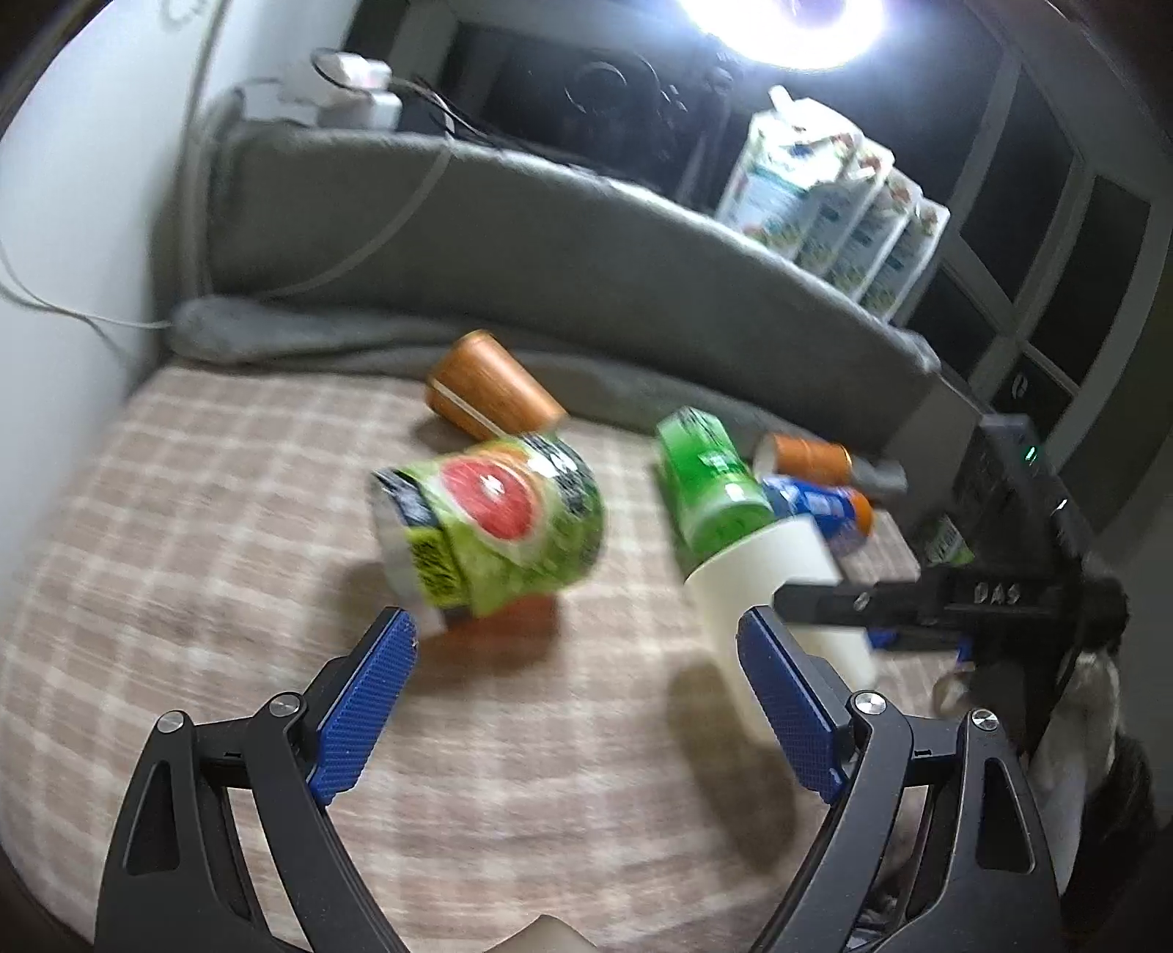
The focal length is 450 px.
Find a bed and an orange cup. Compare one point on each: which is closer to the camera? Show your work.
Bed: pixel (221, 514), depth ≈ 20.0 cm
Orange cup: pixel (492, 393), depth ≈ 28.8 cm
Depths: 20.0 < 28.8
Closer: bed
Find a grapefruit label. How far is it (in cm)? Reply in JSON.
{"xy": [499, 528], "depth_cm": 18.2}
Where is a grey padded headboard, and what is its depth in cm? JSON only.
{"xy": [514, 243], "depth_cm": 32.6}
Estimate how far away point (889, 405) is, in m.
0.467
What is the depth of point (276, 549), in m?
0.202
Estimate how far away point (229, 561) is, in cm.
18.4
